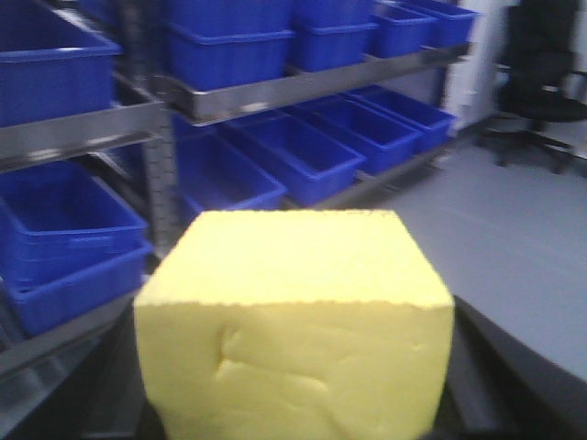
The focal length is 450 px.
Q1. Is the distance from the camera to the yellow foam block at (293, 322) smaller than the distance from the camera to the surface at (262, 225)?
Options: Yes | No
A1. Yes

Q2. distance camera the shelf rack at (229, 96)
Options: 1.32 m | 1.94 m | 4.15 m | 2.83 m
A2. 1.32 m

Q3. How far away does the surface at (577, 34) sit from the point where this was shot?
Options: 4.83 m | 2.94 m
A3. 2.94 m

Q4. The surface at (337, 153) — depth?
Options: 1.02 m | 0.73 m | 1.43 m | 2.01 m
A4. 2.01 m

